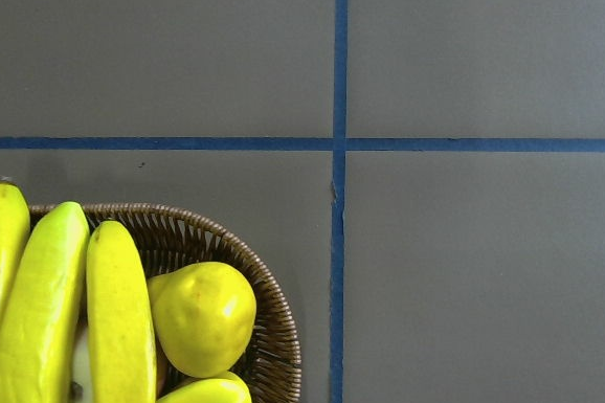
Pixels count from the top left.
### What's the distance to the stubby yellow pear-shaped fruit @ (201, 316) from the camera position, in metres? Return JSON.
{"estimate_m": 0.301}

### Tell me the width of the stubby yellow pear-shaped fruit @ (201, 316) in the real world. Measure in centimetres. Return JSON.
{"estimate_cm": 6.6}

